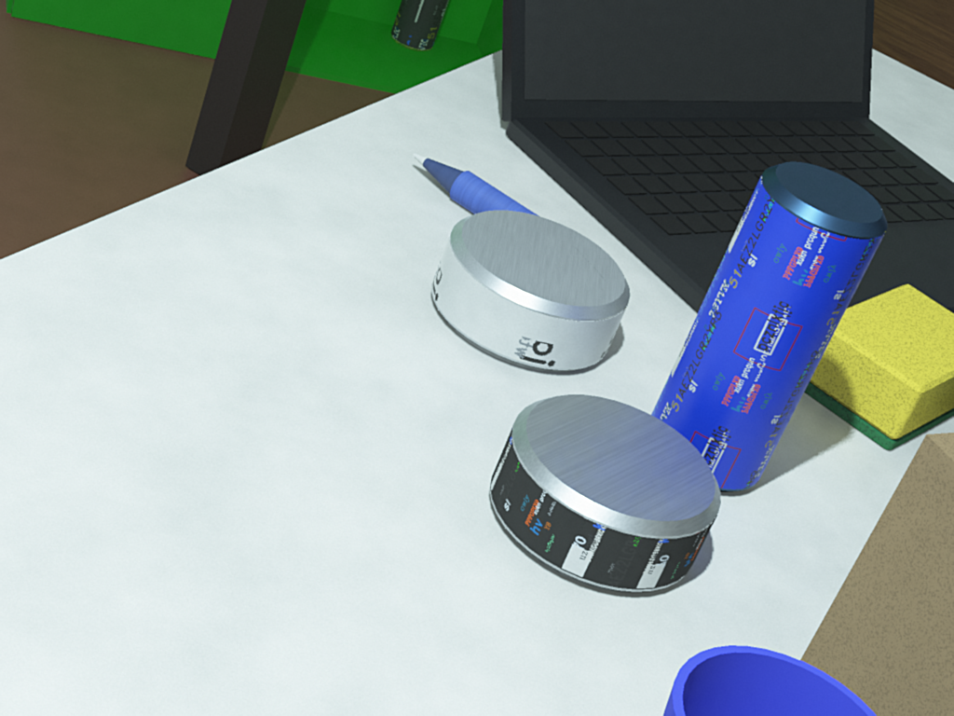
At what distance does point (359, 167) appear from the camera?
920 millimetres

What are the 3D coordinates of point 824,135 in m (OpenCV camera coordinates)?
(0.212, -0.135, 1.135)

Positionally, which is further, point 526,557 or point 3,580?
point 526,557

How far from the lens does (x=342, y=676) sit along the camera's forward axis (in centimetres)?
60.9

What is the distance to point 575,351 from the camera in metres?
0.809

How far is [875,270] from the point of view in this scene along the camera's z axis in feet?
3.256

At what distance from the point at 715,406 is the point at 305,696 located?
0.237 m

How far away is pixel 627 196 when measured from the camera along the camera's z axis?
96.7cm

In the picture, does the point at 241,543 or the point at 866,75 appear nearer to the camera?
the point at 241,543

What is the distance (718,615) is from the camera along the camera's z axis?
0.706m

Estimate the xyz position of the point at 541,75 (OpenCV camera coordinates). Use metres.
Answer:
(0.035, -0.154, 1.012)

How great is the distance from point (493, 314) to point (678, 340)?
0.121 metres

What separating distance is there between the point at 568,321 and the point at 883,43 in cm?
180.9

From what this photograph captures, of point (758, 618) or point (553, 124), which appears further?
point (553, 124)

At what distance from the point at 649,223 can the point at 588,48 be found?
135 millimetres

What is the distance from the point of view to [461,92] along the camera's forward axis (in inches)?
40.91

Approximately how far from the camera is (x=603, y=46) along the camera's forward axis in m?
1.038
